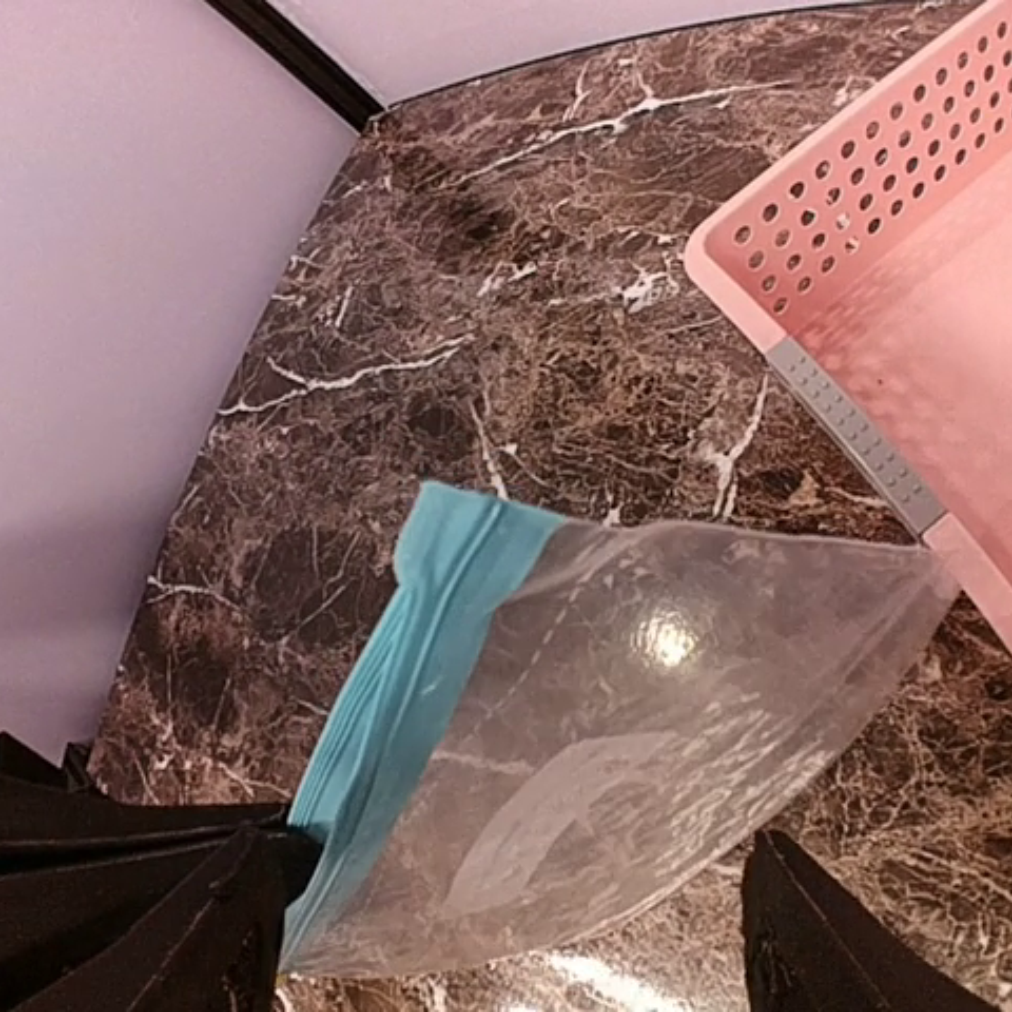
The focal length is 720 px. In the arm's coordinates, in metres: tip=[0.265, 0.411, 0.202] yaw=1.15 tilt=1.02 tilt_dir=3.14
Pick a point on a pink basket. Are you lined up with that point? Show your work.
Pink basket: at (962, 247)
Going straight down, the gripper lands at: (796, 833)
Gap right in the picture ≈ 0.123 m
Gap up in the picture ≈ 0.227 m
Picture right, in the arm's axes = (cos(yaw), sin(yaw)) = (cos(1.15), sin(1.15)) = (0.408, 0.913)
Picture up, in the arm's axes = (-sin(yaw), cos(yaw)) = (-0.913, 0.408)
Move = gap right * picture right + gap up * picture up = 0.123 * (0.408, 0.913) + 0.227 * (-0.913, 0.408) = (-0.157, 0.205) m
Target = tip + move = (0.265, 0.411) + (-0.157, 0.205) = (0.108, 0.616) m
Distance to move = sqrt((-0.157)^2 + 0.205^2) = 0.258 m
Lined up (within 0.02 m)? 0.258 >= 0.02, so no
